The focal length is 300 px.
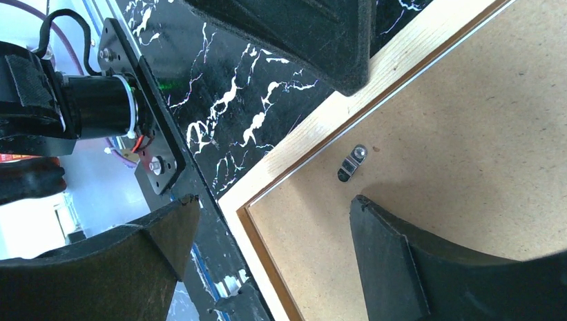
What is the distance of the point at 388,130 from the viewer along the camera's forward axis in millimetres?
135

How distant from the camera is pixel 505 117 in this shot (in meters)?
0.105

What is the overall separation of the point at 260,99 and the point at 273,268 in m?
0.116

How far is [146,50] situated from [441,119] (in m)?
0.283

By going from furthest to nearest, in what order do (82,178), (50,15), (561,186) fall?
1. (82,178)
2. (50,15)
3. (561,186)

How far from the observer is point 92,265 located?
68 mm

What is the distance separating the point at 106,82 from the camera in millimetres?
295

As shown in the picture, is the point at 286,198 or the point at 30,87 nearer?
the point at 286,198

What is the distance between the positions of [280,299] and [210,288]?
4.97 inches

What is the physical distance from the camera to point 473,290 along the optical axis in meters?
0.051

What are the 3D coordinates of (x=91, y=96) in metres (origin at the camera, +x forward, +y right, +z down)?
(0.280, -0.179, -0.059)

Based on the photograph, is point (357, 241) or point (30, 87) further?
point (30, 87)

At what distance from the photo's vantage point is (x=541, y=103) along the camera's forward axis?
98 millimetres

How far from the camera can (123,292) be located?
0.080m

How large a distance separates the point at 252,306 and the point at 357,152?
0.182 meters

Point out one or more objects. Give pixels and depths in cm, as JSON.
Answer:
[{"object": "board", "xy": [478, 134], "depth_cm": 11.2}]

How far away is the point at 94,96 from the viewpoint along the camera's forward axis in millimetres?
282

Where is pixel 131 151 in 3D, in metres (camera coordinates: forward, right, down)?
(0.344, -0.174, -0.010)
